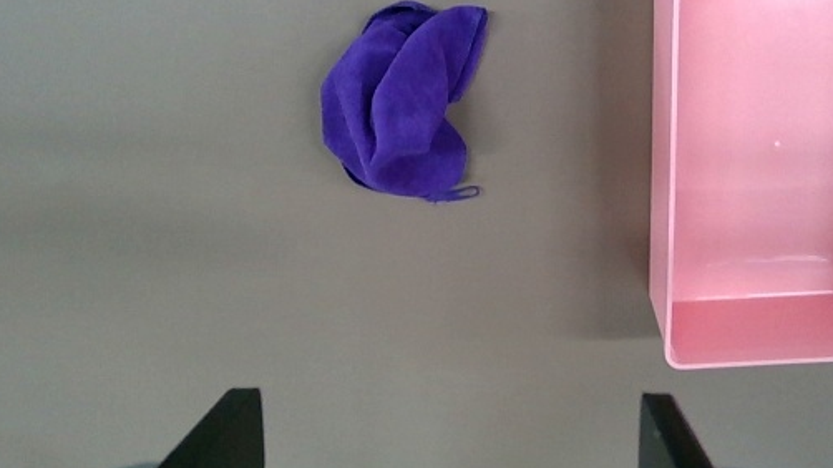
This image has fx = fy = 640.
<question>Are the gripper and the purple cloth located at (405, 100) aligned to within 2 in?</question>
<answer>No.</answer>
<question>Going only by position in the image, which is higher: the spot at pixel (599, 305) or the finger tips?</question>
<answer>The spot at pixel (599, 305).</answer>
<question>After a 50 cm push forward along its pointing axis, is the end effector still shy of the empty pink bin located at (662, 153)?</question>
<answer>No.</answer>
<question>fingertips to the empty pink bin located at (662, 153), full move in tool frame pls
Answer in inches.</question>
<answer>right 5.7, then up 1.3, then forward 13.9</answer>
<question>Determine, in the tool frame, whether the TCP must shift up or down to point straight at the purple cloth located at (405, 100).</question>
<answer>up</answer>
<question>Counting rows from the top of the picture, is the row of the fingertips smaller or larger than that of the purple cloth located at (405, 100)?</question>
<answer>Larger.</answer>
